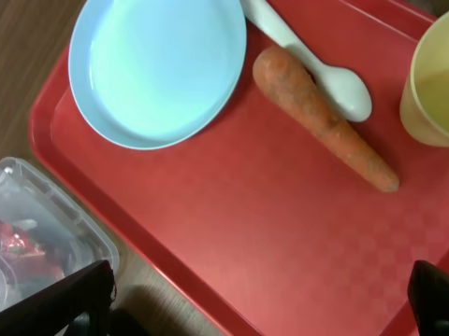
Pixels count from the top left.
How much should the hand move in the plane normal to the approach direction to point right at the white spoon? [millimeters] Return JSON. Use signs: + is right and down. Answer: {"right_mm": 62, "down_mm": -27}
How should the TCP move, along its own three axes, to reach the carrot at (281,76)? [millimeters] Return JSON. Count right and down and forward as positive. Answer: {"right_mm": 13, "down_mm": -35, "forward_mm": 163}
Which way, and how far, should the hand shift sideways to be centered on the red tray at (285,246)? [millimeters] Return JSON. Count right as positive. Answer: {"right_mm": 19}
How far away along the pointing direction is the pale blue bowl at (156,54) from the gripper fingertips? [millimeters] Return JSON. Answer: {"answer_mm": 243}
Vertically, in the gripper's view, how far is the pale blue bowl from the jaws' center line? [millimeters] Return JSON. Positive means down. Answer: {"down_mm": -43}
